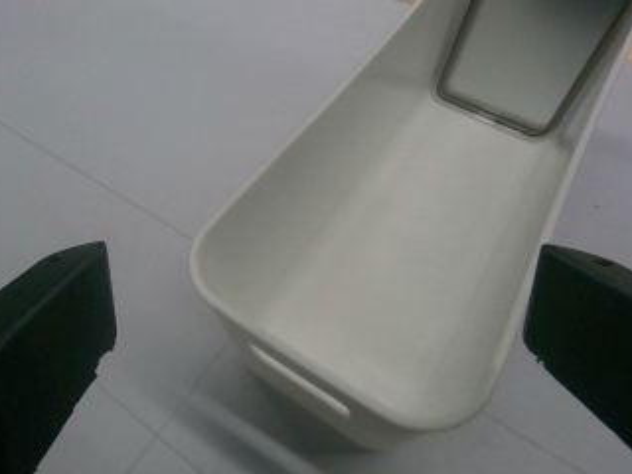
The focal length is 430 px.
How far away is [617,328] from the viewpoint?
0.077 meters

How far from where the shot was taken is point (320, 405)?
16.7 cm

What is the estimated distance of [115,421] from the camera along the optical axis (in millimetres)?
197

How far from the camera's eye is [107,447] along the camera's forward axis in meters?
0.191

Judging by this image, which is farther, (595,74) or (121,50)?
(121,50)

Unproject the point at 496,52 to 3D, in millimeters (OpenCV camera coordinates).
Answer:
(115, -119, 286)

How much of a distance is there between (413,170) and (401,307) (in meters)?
0.095

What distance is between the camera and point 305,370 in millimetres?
125

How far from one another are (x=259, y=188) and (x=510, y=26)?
212mm

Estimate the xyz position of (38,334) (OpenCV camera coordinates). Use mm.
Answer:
(-43, 15, 62)

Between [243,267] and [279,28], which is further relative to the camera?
[279,28]

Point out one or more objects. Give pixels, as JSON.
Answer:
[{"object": "small slot handle", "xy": [295, 382]}]

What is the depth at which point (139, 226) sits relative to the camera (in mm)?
259

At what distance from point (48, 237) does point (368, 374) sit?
0.207m

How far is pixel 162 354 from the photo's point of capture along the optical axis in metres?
0.216

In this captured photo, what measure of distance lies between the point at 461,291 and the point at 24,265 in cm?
25.3

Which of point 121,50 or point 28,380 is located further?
point 121,50

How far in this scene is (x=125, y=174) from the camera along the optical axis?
0.930ft
